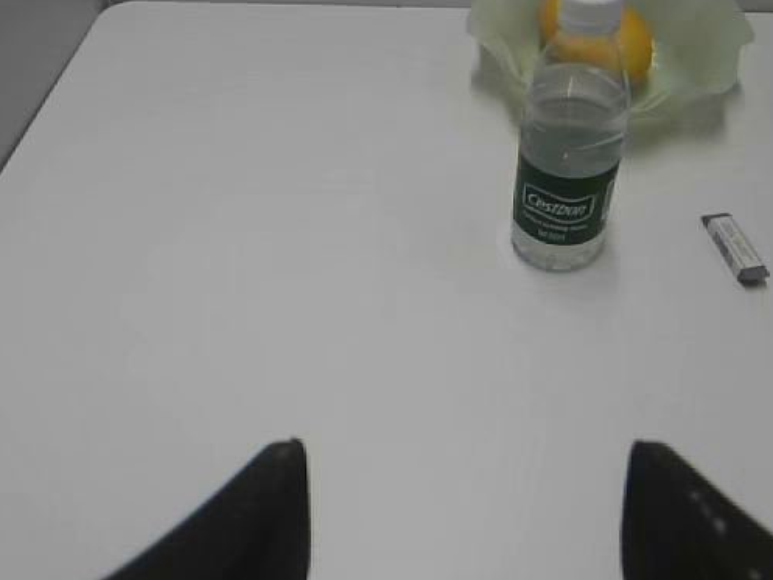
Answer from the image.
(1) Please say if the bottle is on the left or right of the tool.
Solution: Right
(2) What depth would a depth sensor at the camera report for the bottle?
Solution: Approx. 40.5cm
